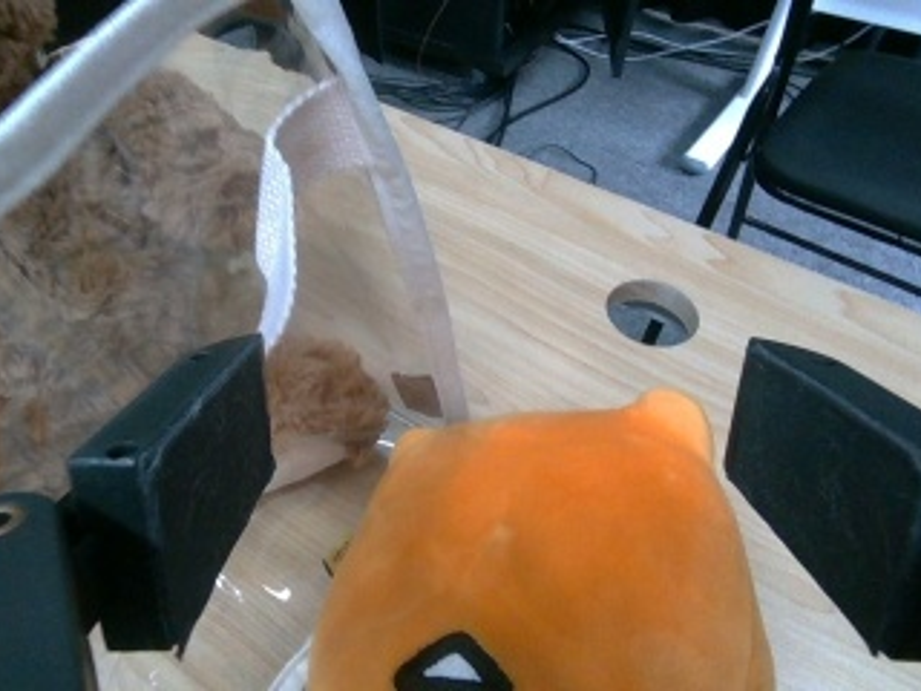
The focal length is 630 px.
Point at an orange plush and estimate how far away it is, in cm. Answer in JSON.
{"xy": [548, 577], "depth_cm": 14.9}
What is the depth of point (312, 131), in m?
0.154
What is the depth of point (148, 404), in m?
0.073
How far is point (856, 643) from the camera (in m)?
0.234
